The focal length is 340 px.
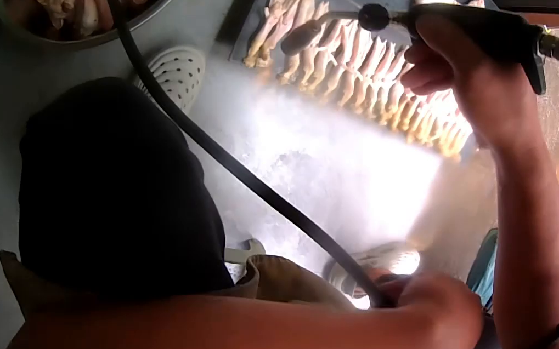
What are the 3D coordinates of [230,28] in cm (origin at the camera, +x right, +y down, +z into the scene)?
(-9.6, -26.8, 57.6)

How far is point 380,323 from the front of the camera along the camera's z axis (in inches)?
6.70

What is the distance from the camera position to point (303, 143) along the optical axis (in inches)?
28.23

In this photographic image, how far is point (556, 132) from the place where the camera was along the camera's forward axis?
229.2 centimetres

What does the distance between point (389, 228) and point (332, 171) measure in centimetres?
25.9

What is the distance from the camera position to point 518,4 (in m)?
0.77

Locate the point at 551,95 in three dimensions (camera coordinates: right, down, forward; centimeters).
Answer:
(223.6, -75.2, 211.4)

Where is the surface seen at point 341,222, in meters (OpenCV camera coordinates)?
(0.150, 0.117, 0.806)

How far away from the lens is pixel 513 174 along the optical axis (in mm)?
200

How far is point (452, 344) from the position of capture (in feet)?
0.58

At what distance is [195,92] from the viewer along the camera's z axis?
544 millimetres

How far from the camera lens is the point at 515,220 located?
0.696ft

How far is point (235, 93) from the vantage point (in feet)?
2.09
